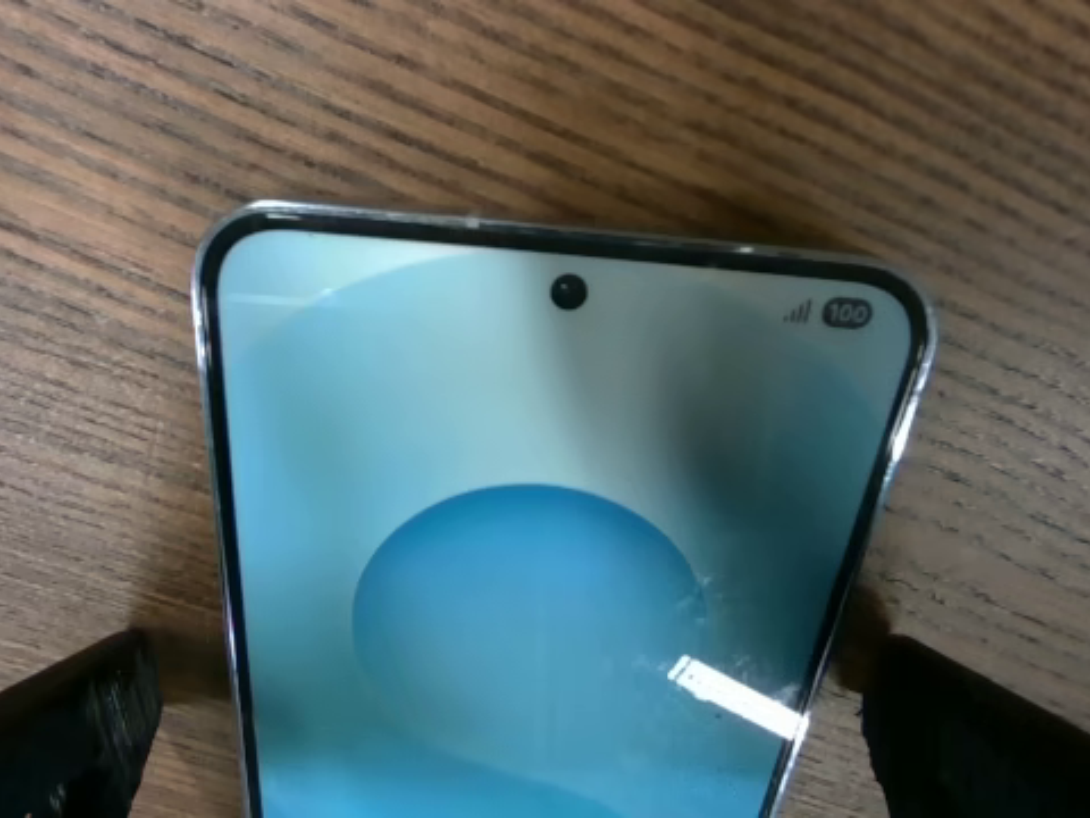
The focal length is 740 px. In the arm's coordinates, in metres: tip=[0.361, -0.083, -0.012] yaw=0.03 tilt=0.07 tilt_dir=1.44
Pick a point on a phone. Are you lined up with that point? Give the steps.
Phone: at (559, 428)
Spot straight below the gripper: (515, 671)
Error right in the image ≈ 0.004 m
Error up in the image ≈ 0.035 m
Image right, in the arm's axes = (cos(yaw), sin(yaw)) = (cos(0.03), sin(0.03)) = (1.000, 0.030)
Image up, in the arm's axes = (-sin(yaw), cos(yaw)) = (-0.030, 1.000)
Move = error right × image right + error up × image up = 0.004 × (1.000, 0.030) + 0.035 × (-0.030, 1.000) = (0.003, 0.035) m
New position = tip + move = (0.361, -0.083) + (0.003, 0.035) = (0.364, -0.048) m
Distance to move = √(0.003² + 0.035²) = 0.035 m
Lined up (within 0.02 m)? 0.035 ≥ 0.02, so no
